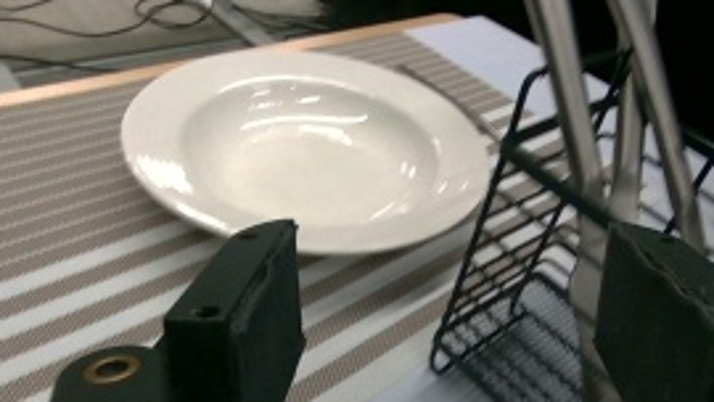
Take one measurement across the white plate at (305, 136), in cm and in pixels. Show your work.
True span ≈ 20.4 cm
Edges: (125, 152), (485, 152)
Apparent span = 485 − 125 = 360 px
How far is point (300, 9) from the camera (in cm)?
219.4
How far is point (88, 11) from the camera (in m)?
1.88
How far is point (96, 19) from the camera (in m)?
1.85
